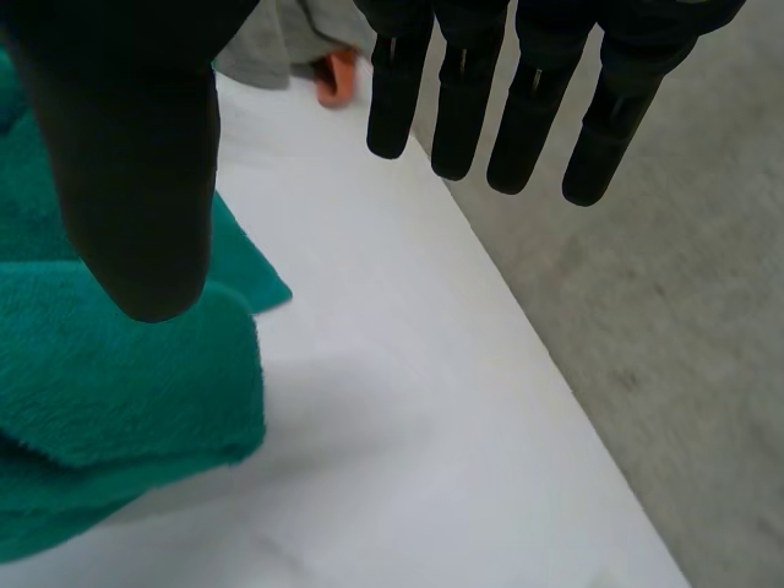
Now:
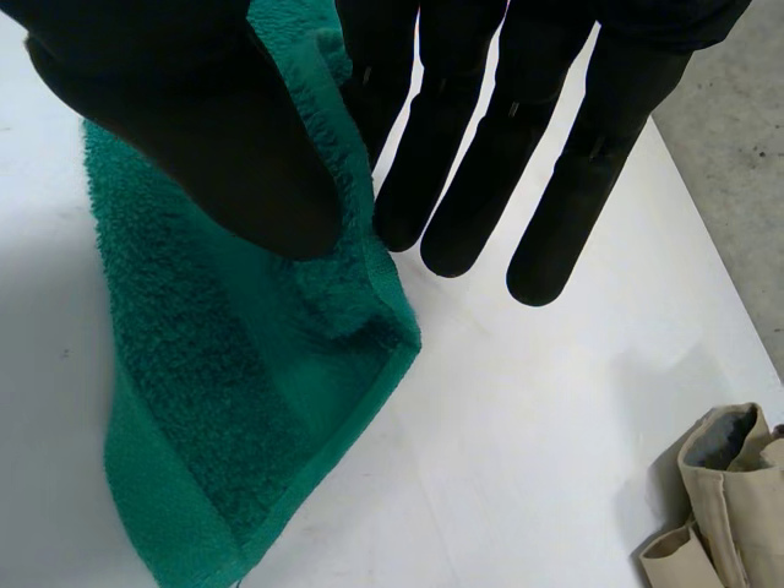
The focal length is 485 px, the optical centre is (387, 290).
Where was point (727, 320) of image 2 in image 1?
[628, 538]
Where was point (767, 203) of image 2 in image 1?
[645, 420]
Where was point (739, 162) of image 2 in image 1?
[616, 383]
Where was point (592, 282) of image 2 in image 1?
[479, 534]
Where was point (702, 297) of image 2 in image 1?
[600, 518]
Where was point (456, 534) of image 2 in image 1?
out of view
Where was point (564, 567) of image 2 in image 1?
out of view
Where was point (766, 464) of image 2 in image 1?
out of view
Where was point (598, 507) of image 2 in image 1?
out of view
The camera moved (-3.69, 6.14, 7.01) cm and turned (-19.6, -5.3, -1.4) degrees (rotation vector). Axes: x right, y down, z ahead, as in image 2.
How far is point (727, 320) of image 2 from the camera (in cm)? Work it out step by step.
Same point in image 1: (628, 538)
Lens distortion: small
Without the rotation = (628, 538) rotated by (19.6, 5.3, 1.4) degrees = (653, 366)
Shift in x = 653 - 727 = -74 px
Pixels from centre = 653 - 387 = 266 px
Depth = (focal length * move right - pixels from centre * move ahead) / shift = (485 * (-3.69) - 266 * 7.01) / (-74) = (-1789.65 - 1864.66) / (-74) = -3654.31 / (-74) = 49.4 cm
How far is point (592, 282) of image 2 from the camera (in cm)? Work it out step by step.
Same point in image 1: (479, 534)
Lens distortion: small
Without the rotation = (479, 534) rotated by (19.6, 5.3, 1.4) degrees = (511, 356)
Shift in x = 511 - 592 = -81 px
Pixels from centre = 511 - 387 = 124 px
Depth = (focal length * move right - pixels from centre * move ahead) / shift = (485 * (-3.69) - 124 * 7.01) / (-81) = (-1789.65 - 869.24) / (-81) = -2658.89 / (-81) = 32.8 cm
